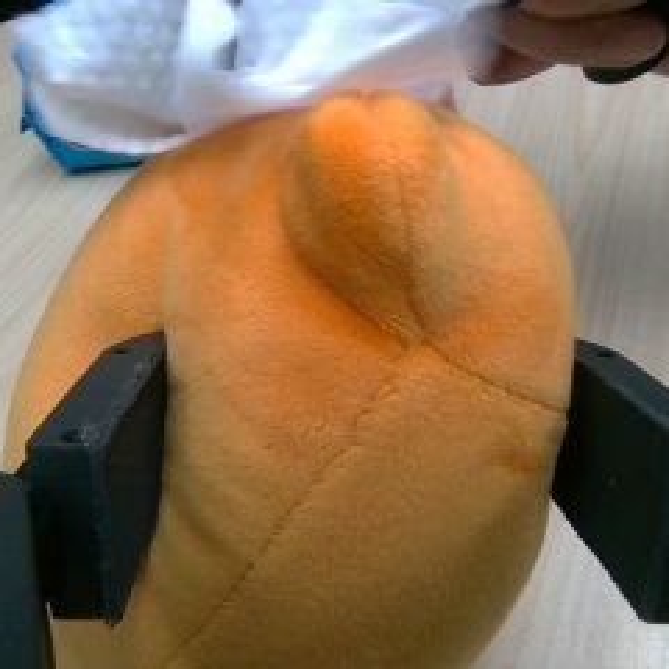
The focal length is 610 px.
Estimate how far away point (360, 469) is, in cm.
7.6
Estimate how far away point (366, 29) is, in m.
0.097
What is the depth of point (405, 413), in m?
0.076
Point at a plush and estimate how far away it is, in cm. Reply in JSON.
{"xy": [324, 419], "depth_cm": 7.7}
